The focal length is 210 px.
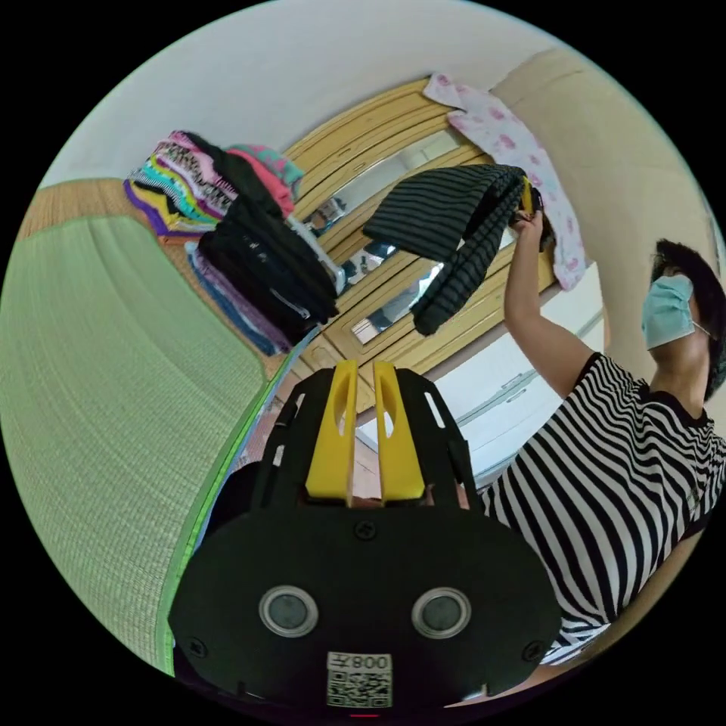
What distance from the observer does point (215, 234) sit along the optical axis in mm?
273
